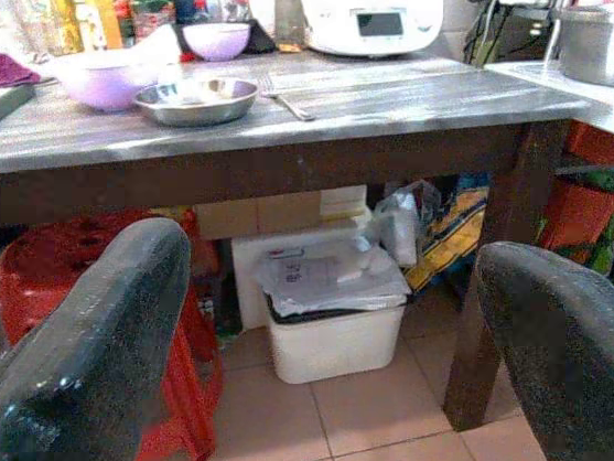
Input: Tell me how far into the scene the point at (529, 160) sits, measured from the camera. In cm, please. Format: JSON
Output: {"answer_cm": 64.9}
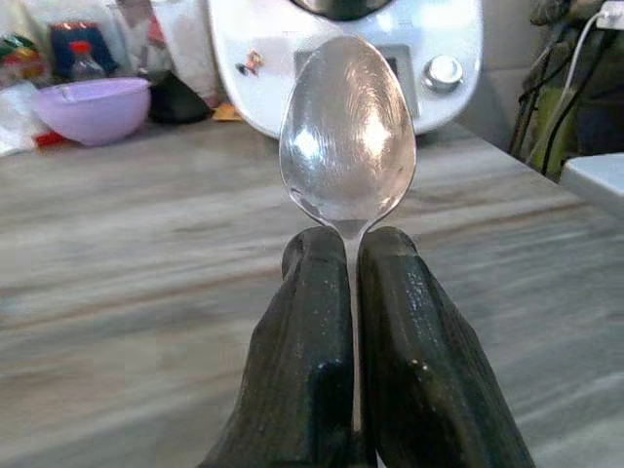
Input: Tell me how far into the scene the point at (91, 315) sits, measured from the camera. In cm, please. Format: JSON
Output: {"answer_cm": 22.0}
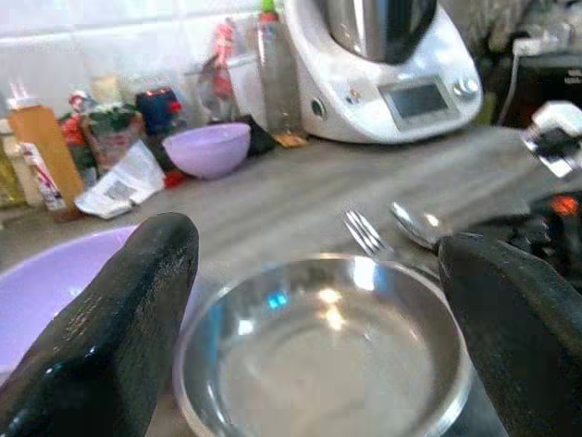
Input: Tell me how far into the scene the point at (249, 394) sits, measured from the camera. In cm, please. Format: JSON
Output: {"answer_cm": 21.5}
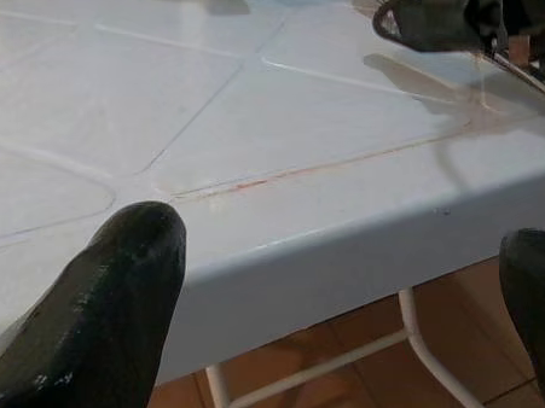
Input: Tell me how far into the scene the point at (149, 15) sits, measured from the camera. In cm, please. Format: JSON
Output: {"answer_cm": 31.1}
